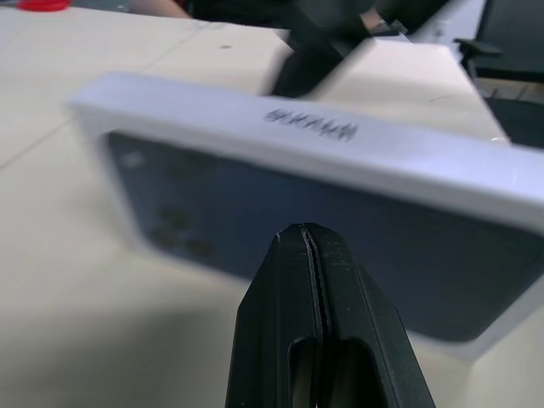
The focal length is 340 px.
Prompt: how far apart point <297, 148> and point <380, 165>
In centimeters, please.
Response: approx 2.5 centimeters

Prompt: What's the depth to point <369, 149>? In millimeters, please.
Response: It's roughly 101 millimeters from the lens.

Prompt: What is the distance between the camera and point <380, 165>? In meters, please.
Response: I'd say 0.096 meters.

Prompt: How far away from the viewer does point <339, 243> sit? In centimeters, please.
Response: Somewhere near 7.7 centimeters.

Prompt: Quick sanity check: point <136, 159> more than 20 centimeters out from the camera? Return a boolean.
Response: false

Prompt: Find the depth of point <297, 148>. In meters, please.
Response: I'd estimate 0.105 meters.

